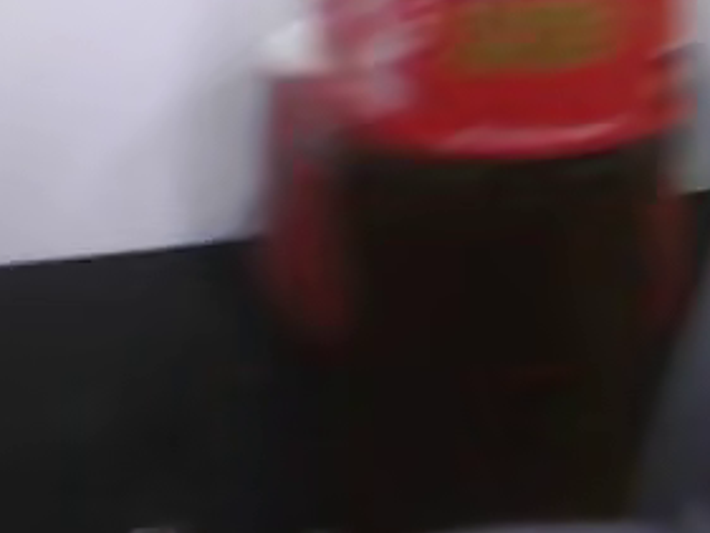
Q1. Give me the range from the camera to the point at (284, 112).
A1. That's 0.333 meters.

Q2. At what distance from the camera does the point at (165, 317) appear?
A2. Close to 0.359 meters.

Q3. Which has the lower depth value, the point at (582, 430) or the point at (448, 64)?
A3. The point at (448, 64).

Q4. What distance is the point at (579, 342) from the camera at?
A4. Roughly 0.195 meters.

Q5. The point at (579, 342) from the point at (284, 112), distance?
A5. Approximately 0.157 meters.

